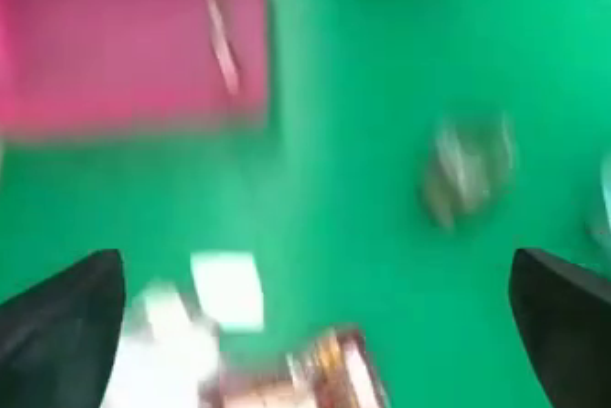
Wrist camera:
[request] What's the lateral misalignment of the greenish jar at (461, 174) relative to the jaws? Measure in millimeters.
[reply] 105 mm right
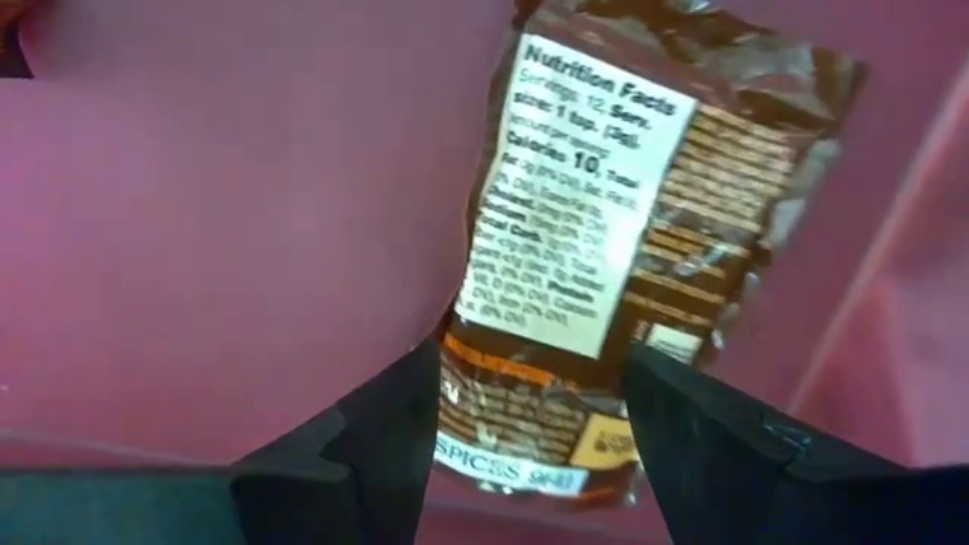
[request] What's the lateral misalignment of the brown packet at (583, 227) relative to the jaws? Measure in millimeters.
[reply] 11 mm right
